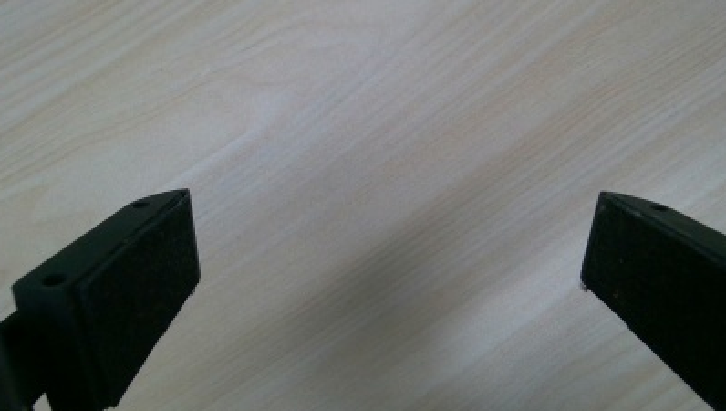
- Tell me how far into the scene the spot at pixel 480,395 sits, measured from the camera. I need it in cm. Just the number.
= 14.7
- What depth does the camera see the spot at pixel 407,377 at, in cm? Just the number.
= 14.9
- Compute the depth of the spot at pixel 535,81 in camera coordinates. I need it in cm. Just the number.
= 16.1
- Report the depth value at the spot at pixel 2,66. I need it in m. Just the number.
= 0.173
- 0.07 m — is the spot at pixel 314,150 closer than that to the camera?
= no
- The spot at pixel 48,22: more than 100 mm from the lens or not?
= yes
